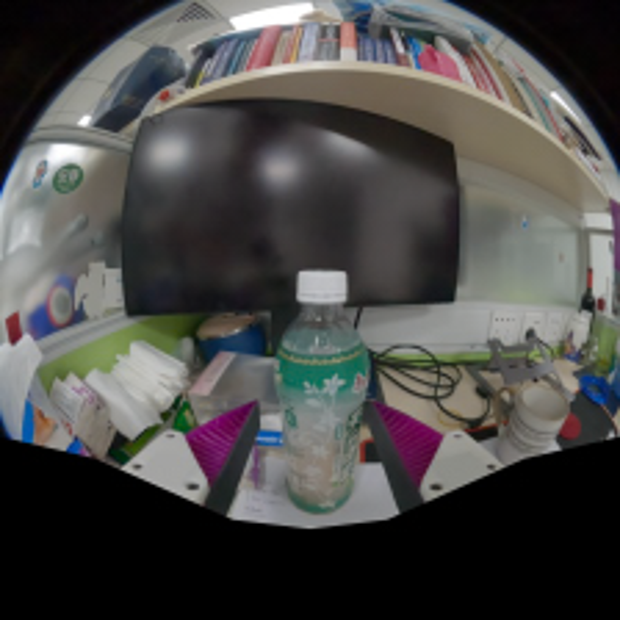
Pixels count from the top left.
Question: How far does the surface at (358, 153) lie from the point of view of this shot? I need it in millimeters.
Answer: 296 millimeters.

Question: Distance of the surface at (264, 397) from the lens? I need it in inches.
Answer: 11 inches.

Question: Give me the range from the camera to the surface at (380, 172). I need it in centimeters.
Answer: 31 centimeters.

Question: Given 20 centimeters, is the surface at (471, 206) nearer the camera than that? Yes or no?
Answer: No.

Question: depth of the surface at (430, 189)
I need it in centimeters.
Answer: 33 centimeters.

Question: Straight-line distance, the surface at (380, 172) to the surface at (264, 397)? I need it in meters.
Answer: 0.35 meters.

